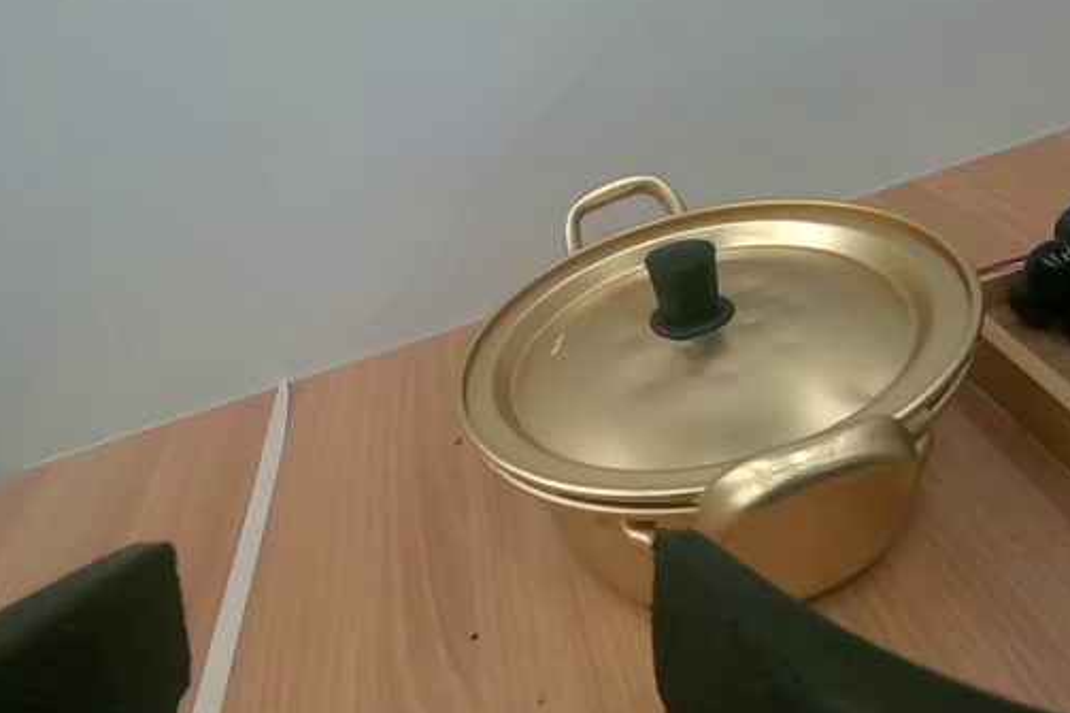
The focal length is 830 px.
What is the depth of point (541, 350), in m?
0.308
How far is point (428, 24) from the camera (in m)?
0.410
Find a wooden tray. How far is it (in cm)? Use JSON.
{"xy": [1037, 373], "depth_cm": 28.0}
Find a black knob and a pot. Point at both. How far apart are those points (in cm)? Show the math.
Black knob: at (692, 309), depth ≈ 26.6 cm
Pot: at (734, 373), depth ≈ 25.0 cm
Offset in the image plane ≈ 2.3 cm
Depth offset = 26.6 - 25.0 = 1.6 cm
Distance = √(offset in the image plane² + depth offset²) = √(2.3² + 1.6²) = 2.8 cm
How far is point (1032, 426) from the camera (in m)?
0.287
